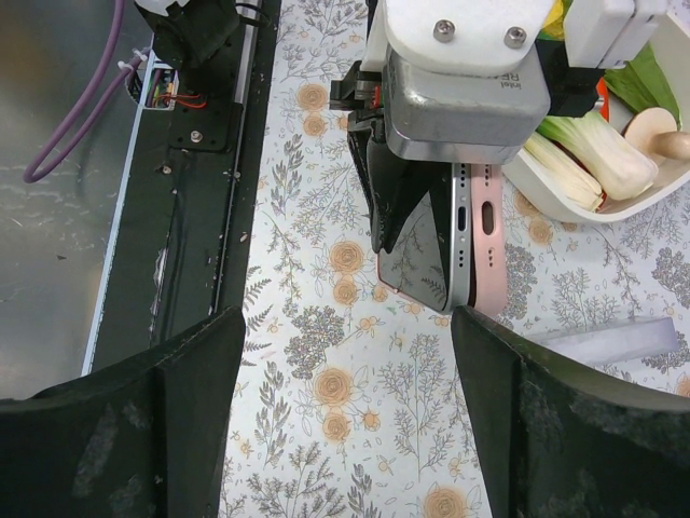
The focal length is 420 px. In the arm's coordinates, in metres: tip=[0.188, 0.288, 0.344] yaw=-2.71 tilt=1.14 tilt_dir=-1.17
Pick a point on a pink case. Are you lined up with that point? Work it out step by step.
Pink case: at (487, 177)
Going straight down, the gripper lands at: (326, 361)
Error right in the picture ≈ 0.049 m
Error up in the picture ≈ 0.047 m
Picture right, in the arm's axes = (cos(yaw), sin(yaw)) = (cos(-2.71), sin(-2.71)) = (-0.908, -0.418)
Picture up, in the arm's axes = (-sin(yaw), cos(yaw)) = (0.418, -0.908)
Move = error right × picture right + error up × picture up = 0.049 × (-0.908, -0.418) + 0.047 × (0.418, -0.908) = (-0.025, -0.063) m
Target = tip + move = (0.188, 0.288) + (-0.025, -0.063) = (0.163, 0.225) m
Length of the move = √((-0.025)² + (-0.063)²) = 0.068 m
Lined up (within 0.02 m)? 0.068 ≥ 0.02, so no
